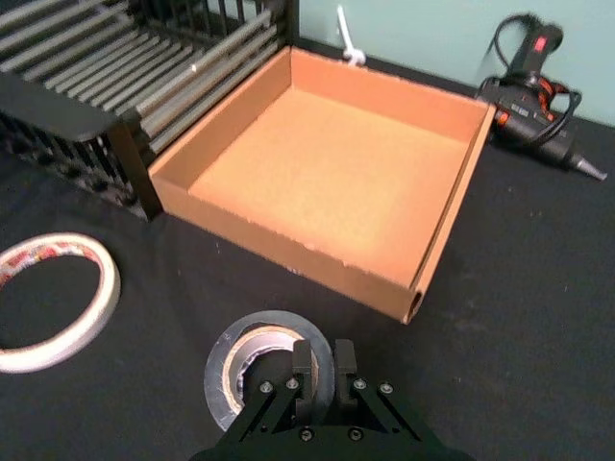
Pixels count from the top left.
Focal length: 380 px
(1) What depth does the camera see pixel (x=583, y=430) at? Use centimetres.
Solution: 20.1 cm
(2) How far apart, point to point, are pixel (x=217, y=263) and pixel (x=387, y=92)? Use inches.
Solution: 8.7 in
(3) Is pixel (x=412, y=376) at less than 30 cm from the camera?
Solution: yes
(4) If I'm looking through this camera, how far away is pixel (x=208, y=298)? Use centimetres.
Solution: 24.6 cm
